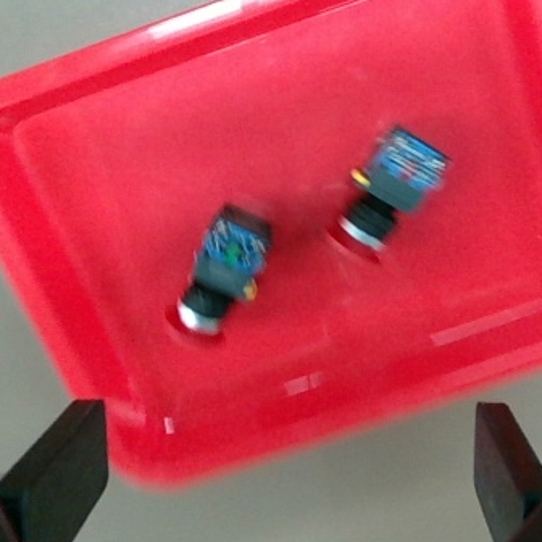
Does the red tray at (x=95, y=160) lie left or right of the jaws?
left
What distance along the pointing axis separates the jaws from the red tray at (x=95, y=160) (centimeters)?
20.3 centimeters
